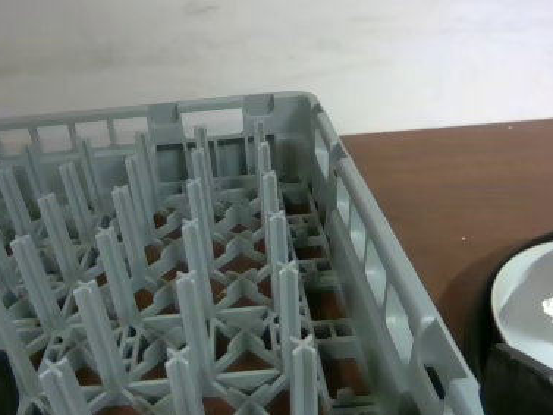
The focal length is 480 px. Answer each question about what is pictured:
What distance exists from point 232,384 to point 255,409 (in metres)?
0.023

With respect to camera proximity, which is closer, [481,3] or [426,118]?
[481,3]

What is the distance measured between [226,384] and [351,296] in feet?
0.322

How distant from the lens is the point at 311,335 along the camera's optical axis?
0.307 meters

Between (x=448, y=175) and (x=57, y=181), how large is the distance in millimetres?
415

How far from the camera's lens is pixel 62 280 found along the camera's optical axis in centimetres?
39.4

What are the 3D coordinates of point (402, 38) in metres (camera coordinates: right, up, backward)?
(0.151, 0.203, -0.579)

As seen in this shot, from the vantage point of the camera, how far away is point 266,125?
485 mm

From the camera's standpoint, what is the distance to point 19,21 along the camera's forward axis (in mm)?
531

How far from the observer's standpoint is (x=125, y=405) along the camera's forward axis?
0.917ft

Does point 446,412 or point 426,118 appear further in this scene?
point 426,118

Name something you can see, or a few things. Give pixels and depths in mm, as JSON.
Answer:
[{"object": "rack pegs", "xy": [116, 267], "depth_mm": 319}]

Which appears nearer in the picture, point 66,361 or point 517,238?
point 66,361

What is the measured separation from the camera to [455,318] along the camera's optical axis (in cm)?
34.2

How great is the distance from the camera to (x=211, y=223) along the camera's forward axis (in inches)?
16.93

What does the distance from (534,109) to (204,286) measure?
20.67 inches

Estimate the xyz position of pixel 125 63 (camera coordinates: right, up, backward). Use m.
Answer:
(-0.183, 0.173, -0.565)

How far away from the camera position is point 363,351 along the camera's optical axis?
293mm
